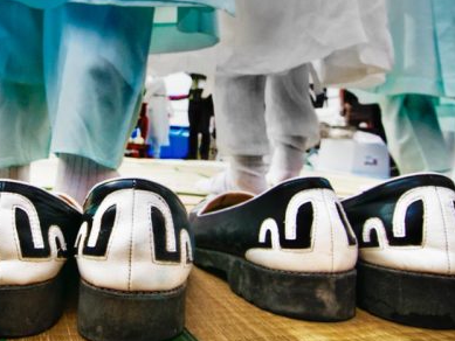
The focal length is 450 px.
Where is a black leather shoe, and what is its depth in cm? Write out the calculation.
Position in the image: (282, 249)
Edge pixels: (193, 209), (353, 280)
Apparent span = √((353 - 193)² + (280 - 209)²) = 175 px
Physical span ≈ 12.8 cm
Distance from the camera = focal length · physical span / apparent span = 450 · 12.8 / 175 = 32.9 cm
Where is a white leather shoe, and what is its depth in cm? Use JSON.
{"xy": [132, 263], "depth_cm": 27.4}
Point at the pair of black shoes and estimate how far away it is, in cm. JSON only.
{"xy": [347, 251], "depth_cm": 31.8}
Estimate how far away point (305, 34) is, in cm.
55.1
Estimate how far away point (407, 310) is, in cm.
32.4
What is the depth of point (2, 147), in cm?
46.7
